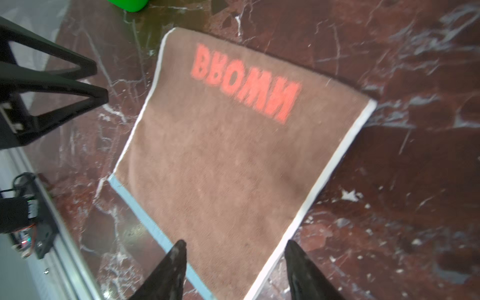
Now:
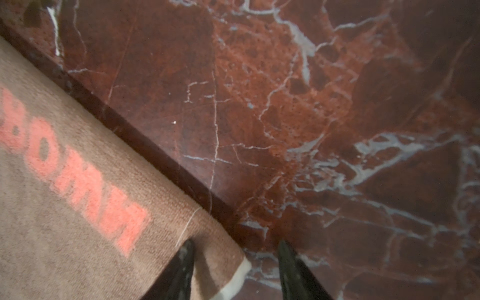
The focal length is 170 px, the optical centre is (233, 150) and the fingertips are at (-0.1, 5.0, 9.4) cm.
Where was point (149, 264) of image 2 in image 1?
[300, 121]
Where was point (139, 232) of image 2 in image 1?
[292, 103]
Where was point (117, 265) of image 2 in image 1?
[276, 132]
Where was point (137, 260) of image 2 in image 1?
[291, 122]
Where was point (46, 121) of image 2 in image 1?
[239, 59]
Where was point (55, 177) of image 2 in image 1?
[238, 91]
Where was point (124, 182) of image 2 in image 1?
[286, 72]
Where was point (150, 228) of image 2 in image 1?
[300, 96]
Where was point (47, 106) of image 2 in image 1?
[240, 51]
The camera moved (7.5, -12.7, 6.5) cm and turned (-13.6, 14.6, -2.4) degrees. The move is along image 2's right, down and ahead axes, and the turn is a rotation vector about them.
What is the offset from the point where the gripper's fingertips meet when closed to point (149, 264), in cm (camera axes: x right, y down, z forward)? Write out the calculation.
Match in image 1: (300, 121)
Lens distortion: small
Without the rotation = (300, 121) rotated by (13.6, -14.6, 2.4) degrees = (258, 82)
Disparity in y = 82 − 264 = -182 px
Pixels from centre = 82 − 150 = -68 px
Depth = (focal length × move down − pixels from centre × move ahead) ÷ disparity = (170 × (-12.7) − (-68) × 6.5) ÷ (-182) = (-2159 − (-442)) ÷ (-182) = -1717 ÷ (-182) = 9.4 cm
Right of the camera ≈ -4.7 cm
Down from the camera ≈ 5.9 cm
Offset = (right, down, depth) − fingertips = (-4.7, 5.9, 9.4) − (-0.1, 5.0, 9.4) = (-4.6, 0.9, 0.0) cm
Between the fingers? maybe
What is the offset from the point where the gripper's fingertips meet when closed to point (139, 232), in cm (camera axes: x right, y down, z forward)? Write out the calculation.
Match in image 1: (292, 103)
Lens distortion: small
Without the rotation = (292, 103) rotated by (13.6, -14.6, 2.4) degrees = (252, 62)
Disparity in y = 62 − 232 = -170 px
Pixels from centre = 62 − 150 = -88 px
Depth = (focal length × move down − pixels from centre × move ahead) ÷ disparity = (170 × (-12.7) − (-88) × 6.5) ÷ (-170) = (-2159 − (-572)) ÷ (-170) = -1587 ÷ (-170) = 9.3 cm
Right of the camera ≈ -5.2 cm
Down from the camera ≈ 4.2 cm
Offset = (right, down, depth) − fingertips = (-5.2, 4.2, 9.3) − (-0.1, 5.0, 9.4) = (-5.1, -0.8, -0.1) cm
Between the fingers? no
